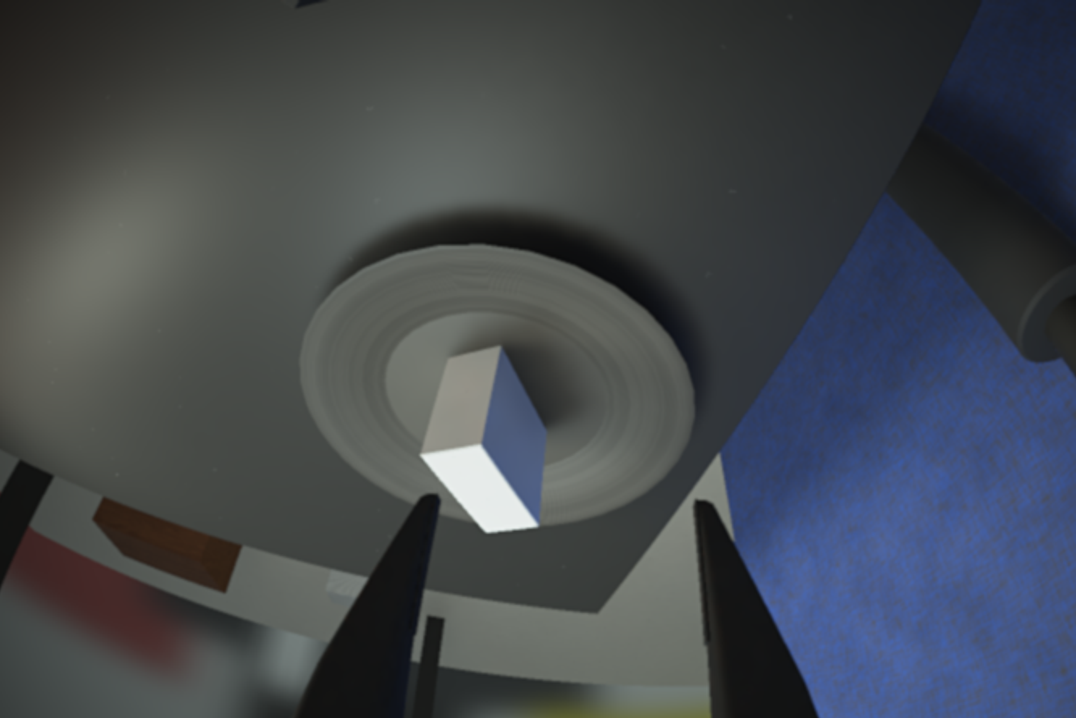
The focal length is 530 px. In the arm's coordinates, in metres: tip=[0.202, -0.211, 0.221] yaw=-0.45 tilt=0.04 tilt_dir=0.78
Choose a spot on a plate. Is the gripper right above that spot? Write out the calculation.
Plate: pixel (551, 343)
Spot straight below the gripper: (582, 206)
Offset right in the picture ≈ -0.020 m
Offset up in the picture ≈ -0.086 m
Picture right, in the arm's axes = (cos(yaw), sin(yaw)) = (cos(-0.45), sin(-0.45)) = (0.900, -0.435)
Picture up, in the arm's axes = (-sin(yaw), cos(yaw)) = (0.435, 0.900)
Move = offset right · picture right + offset up · picture up = -0.020 · (0.900, -0.435) + (-0.086) · (0.435, 0.900) = (-0.055, -0.069) m
New position = tip + move = (0.202, -0.211) + (-0.055, -0.069) = (0.147, -0.280) m
Distance to move = √((-0.055)² + (-0.069)²) = 0.088 m
Lined up (within 0.02 m)? 0.088 ≥ 0.02, so no
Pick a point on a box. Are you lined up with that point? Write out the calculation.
Box: pixel (488, 442)
Spot straight below the gripper: (582, 206)
Offset right in the picture ≈ -0.048 m
Offset up in the picture ≈ -0.094 m
Picture right, in the arm's axes = (cos(yaw), sin(yaw)) = (cos(-0.45), sin(-0.45)) = (0.900, -0.435)
Picture up, in the arm's axes = (-sin(yaw), cos(yaw)) = (0.435, 0.900)
Move = offset right · picture right + offset up · picture up = -0.048 · (0.900, -0.435) + (-0.094) · (0.435, 0.900) = (-0.084, -0.064) m
New position = tip + move = (0.202, -0.211) + (-0.084, -0.064) = (0.118, -0.275) m
Distance to move = √((-0.084)² + (-0.064)²) = 0.106 m
Lined up (within 0.02 m)? 0.106 ≥ 0.02, so no
